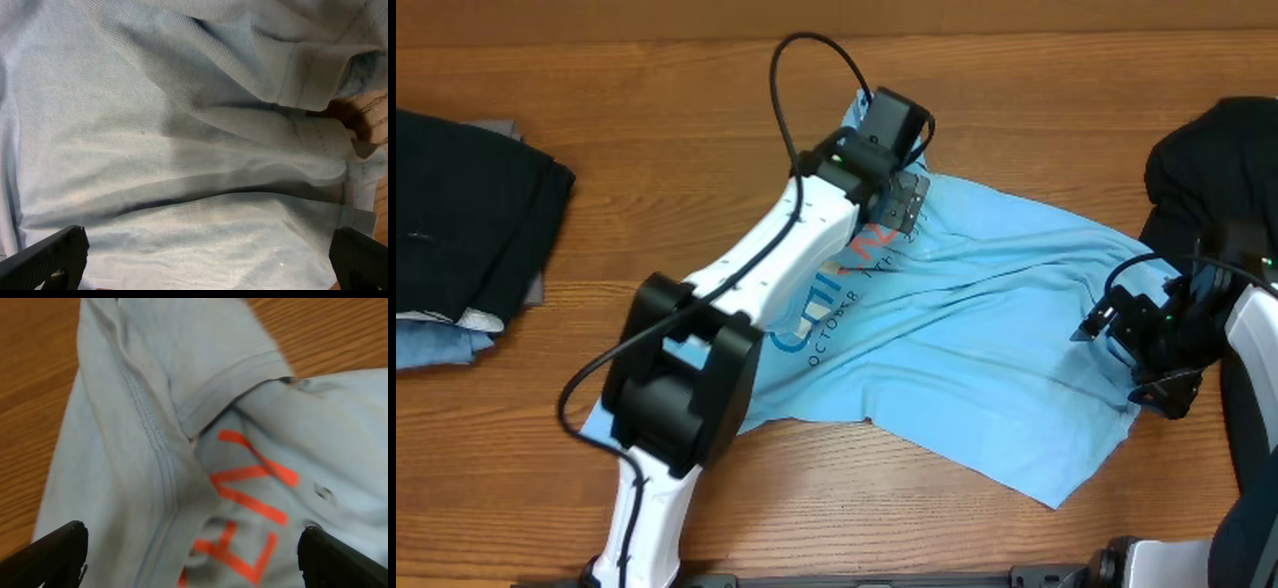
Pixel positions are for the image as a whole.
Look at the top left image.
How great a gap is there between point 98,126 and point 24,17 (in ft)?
0.199

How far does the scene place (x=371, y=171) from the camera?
0.383ft

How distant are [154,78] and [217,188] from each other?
70mm

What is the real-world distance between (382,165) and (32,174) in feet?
0.702

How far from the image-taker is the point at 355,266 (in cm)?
7.8

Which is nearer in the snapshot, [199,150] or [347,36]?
[347,36]

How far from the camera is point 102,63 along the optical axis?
130mm

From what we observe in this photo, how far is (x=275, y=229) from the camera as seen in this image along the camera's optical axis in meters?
0.145

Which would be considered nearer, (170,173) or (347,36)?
(347,36)

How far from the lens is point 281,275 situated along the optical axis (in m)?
0.170

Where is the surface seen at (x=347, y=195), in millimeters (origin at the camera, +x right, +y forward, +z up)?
(76, 124, -25)

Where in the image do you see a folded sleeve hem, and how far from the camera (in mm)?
(316, 81), 98 mm

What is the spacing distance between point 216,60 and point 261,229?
0.320ft

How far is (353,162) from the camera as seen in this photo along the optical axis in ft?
0.374

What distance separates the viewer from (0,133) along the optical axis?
17.9 centimetres

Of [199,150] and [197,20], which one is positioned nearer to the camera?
[197,20]

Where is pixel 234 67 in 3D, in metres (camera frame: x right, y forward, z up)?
(0.017, 0.107, 0.032)

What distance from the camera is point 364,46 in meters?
0.092
